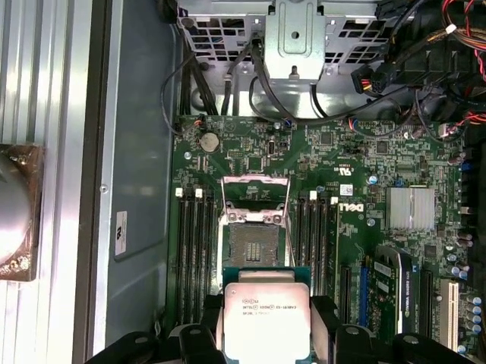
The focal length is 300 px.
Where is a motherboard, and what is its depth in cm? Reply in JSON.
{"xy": [336, 201], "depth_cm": 29.4}
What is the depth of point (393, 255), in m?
0.25
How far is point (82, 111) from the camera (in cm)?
35.5
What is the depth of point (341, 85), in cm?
33.1
